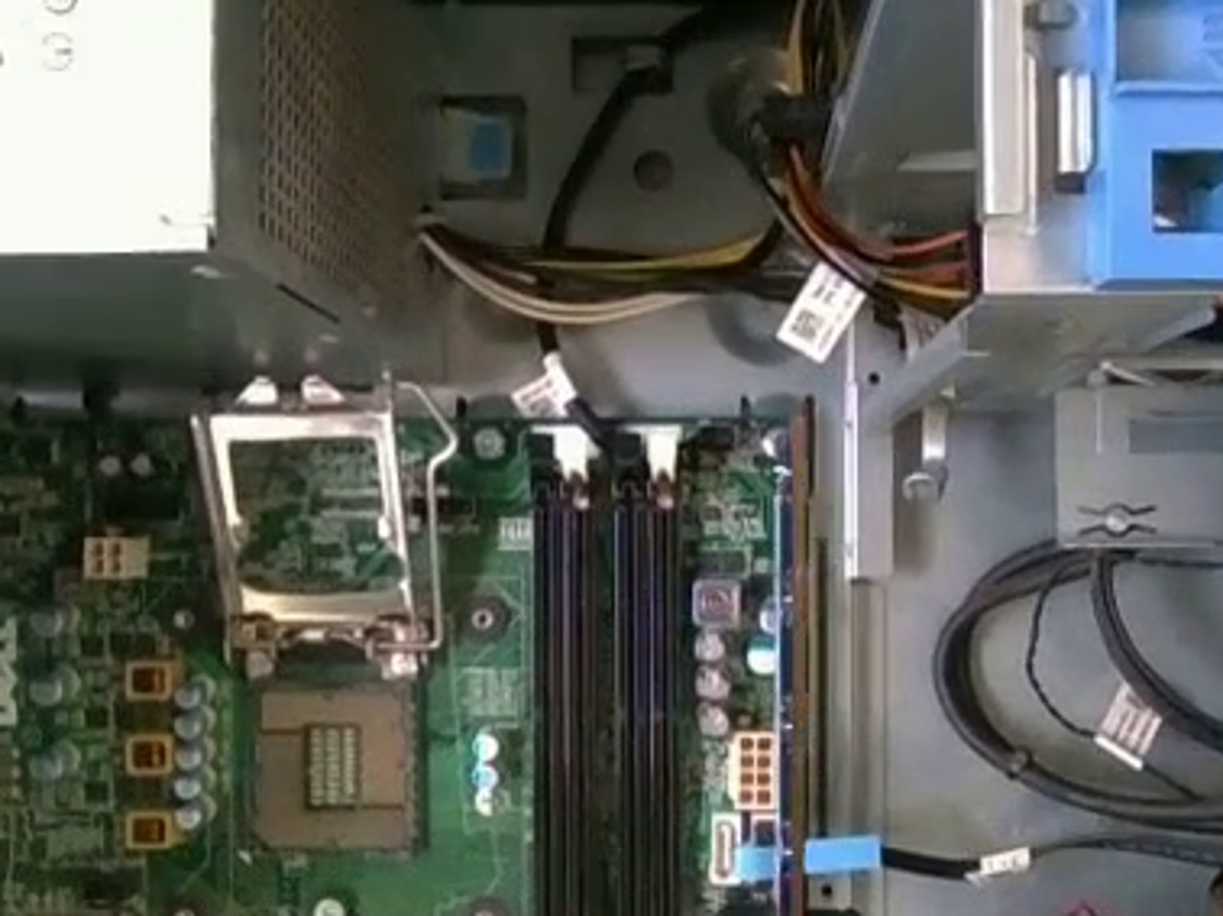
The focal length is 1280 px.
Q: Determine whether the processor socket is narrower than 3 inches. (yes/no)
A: yes
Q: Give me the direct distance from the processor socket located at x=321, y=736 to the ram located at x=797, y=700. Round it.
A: around 5 inches
